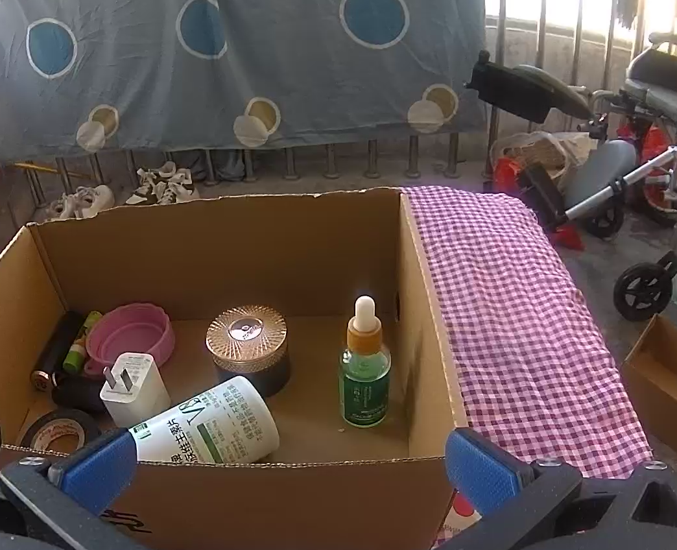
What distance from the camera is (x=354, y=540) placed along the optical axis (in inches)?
8.06

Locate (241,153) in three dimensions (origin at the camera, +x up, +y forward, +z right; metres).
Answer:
(0.428, 1.641, -0.331)

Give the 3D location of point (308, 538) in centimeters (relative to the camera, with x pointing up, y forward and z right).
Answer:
(-12.2, 20.3, -1.2)

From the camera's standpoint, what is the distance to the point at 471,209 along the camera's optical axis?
529 mm

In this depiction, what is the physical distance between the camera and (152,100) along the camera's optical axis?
1454 mm

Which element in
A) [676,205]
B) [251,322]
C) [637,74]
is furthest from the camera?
[637,74]

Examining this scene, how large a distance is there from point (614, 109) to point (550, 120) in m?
0.33

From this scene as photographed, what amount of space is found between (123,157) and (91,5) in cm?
58.7

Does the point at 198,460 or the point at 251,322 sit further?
the point at 251,322

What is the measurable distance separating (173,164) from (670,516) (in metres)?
1.70

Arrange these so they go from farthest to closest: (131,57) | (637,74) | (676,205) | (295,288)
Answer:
1. (131,57)
2. (637,74)
3. (676,205)
4. (295,288)

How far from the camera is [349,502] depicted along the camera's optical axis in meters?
0.19

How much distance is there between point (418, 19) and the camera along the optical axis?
1345 mm

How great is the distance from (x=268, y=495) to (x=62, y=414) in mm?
201

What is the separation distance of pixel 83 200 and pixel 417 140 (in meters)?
1.17

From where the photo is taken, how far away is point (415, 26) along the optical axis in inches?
53.52

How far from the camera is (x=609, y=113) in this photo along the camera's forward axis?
1.17 metres

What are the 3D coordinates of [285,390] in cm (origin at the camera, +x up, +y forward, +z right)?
(-8.1, 33.7, -3.7)

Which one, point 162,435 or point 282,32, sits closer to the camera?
point 162,435

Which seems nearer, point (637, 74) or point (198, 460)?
point (198, 460)

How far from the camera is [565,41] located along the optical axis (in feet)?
4.60

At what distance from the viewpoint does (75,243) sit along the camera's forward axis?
35.5cm

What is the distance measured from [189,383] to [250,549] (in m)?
0.16
